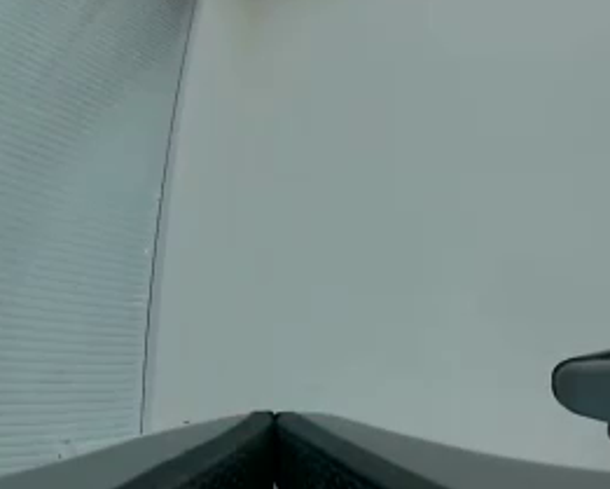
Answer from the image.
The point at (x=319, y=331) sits 83.8 cm from the camera.
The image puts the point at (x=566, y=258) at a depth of 60.7 cm.
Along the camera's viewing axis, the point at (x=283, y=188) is 100.3 cm out.
